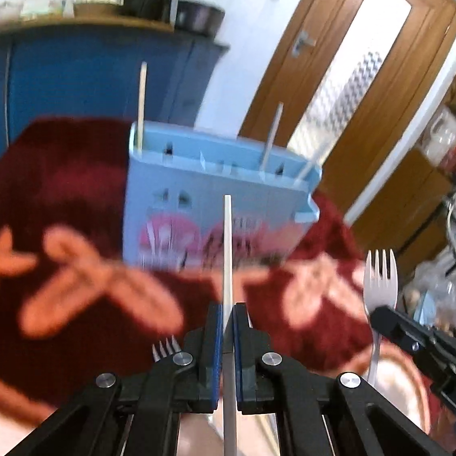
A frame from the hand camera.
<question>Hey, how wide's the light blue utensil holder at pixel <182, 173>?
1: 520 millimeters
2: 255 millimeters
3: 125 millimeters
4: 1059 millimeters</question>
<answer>3: 125 millimeters</answer>
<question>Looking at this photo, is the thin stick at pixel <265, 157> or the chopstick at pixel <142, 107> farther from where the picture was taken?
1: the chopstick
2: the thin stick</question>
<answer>2: the thin stick</answer>
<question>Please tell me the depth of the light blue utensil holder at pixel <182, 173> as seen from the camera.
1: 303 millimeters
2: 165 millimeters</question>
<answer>2: 165 millimeters</answer>
